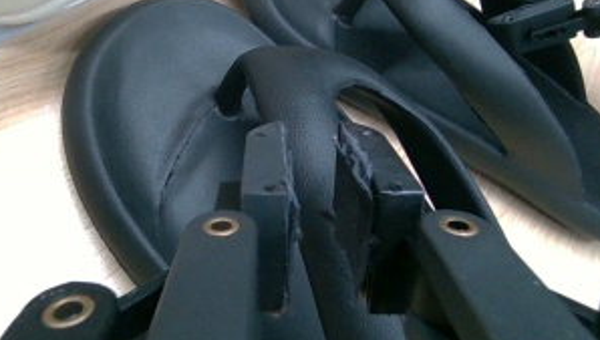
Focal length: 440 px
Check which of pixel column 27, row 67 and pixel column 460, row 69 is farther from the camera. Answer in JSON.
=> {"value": "pixel column 460, row 69"}
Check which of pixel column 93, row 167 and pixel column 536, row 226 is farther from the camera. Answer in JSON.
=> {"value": "pixel column 536, row 226"}
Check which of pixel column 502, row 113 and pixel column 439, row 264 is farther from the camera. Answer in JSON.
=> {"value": "pixel column 502, row 113"}
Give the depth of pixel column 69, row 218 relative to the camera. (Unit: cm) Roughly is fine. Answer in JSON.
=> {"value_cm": 15}
